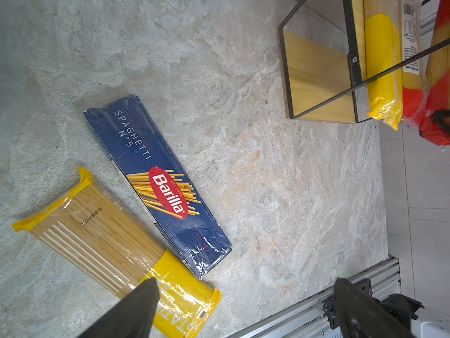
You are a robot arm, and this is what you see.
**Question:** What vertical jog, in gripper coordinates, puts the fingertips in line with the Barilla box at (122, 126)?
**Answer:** 1.2 inches up

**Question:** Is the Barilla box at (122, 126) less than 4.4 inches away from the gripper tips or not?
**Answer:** no

